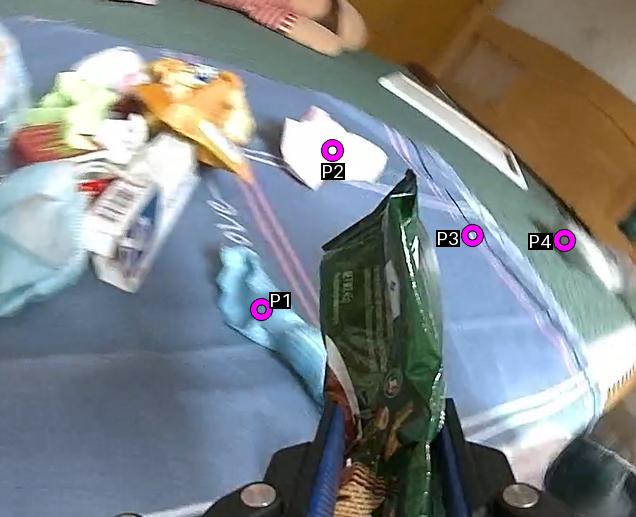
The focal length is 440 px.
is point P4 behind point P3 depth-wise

yes

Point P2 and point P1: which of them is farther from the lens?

point P2

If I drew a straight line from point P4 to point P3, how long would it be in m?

0.364 metres or so.

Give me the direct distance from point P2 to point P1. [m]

Estimated: 0.237 metres.

